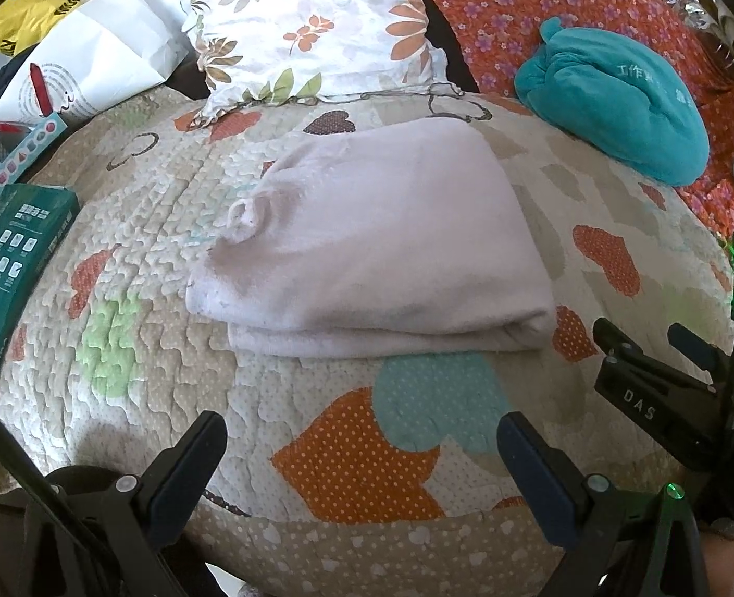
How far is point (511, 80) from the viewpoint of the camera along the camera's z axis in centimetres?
49.5

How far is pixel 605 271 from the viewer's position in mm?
248

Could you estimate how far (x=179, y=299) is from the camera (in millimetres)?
234

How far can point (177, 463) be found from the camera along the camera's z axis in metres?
0.070

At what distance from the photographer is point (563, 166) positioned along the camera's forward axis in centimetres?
35.2

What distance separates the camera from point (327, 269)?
7.33 inches

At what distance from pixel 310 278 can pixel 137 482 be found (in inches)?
5.54

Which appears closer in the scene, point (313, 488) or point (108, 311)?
point (313, 488)

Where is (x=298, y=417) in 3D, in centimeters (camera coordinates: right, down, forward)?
(-4.3, 7.3, 18.5)

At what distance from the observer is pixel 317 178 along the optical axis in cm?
25.9

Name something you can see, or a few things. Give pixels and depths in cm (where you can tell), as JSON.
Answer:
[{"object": "pale pink garment", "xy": [382, 242], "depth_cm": 20.1}, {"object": "floral pillow", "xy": [314, 33]}]

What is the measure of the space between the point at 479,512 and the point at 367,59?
0.578 metres

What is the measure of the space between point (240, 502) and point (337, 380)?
0.104 meters

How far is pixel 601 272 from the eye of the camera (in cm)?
24.7

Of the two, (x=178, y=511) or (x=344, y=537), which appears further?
(x=344, y=537)

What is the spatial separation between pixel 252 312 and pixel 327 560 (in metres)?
0.160

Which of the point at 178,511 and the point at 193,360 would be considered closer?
the point at 178,511

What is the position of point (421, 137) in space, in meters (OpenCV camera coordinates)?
(0.059, -0.176, 0.316)
